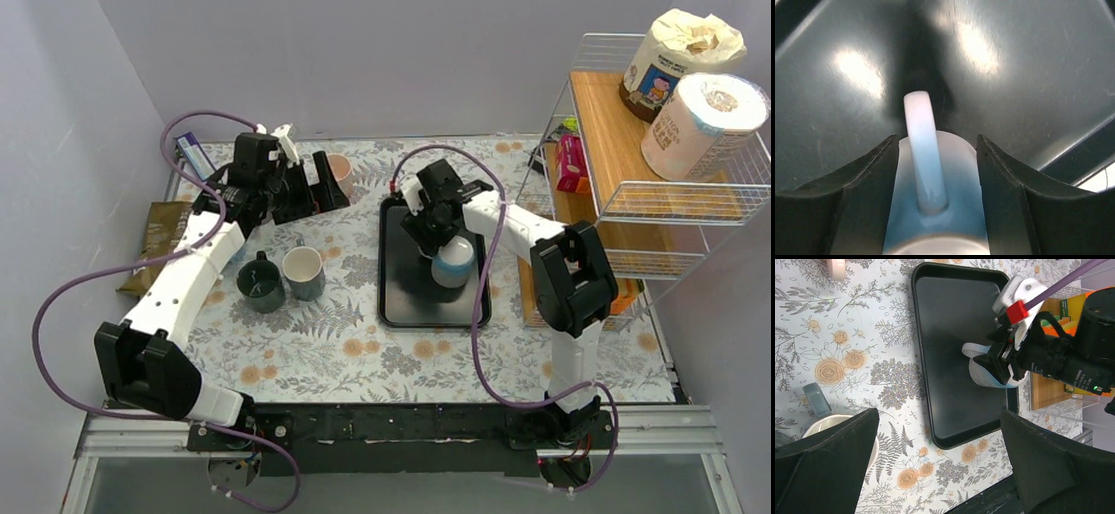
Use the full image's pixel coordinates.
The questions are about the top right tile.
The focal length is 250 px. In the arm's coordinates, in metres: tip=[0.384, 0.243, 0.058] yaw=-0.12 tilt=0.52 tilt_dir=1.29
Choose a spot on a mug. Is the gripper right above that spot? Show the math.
Mug: pixel (934, 205)
Where the gripper would land: (937, 139)
Offset right in the image ~ -0.005 m
Offset up in the image ~ -0.013 m
Image right, in the arm's axes = (cos(yaw), sin(yaw)) = (cos(-0.12), sin(-0.12)) = (0.993, -0.120)
Image up, in the arm's axes = (-sin(yaw), cos(yaw)) = (0.120, 0.993)
Move = offset right * image right + offset up * image up = -0.005 * (0.993, -0.120) + (-0.013) * (0.120, 0.993) = (-0.007, -0.012) m
Goal = tip + move = (0.384, 0.243) + (-0.007, -0.012) = (0.377, 0.231) m
Length of the move = sqrt((-0.007)**2 + (-0.012)**2) = 0.014 m
Lined up (within 0.02 m)? 0.014 < 0.02, so yes
